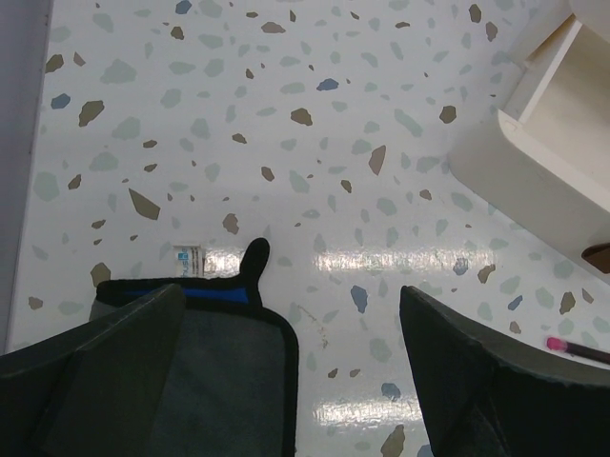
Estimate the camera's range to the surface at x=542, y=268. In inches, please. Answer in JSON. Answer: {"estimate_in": 12.2}
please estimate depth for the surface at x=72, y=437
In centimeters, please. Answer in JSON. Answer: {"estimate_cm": 7.8}
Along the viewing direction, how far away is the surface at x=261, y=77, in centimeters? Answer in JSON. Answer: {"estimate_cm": 31.9}
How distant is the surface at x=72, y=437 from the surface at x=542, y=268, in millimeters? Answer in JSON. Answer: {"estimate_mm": 339}
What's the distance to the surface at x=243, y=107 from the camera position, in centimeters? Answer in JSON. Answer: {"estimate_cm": 31.2}
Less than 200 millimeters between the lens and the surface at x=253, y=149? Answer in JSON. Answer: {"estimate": false}
